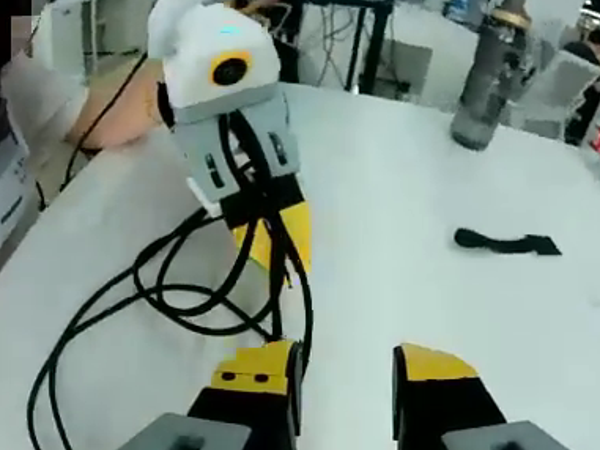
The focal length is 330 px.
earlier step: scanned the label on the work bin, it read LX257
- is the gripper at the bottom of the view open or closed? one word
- open
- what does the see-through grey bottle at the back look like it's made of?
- clear tinted plastic
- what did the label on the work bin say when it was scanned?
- it said LX257
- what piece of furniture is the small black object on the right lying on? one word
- table
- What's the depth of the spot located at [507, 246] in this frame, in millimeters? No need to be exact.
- 295 millimeters.
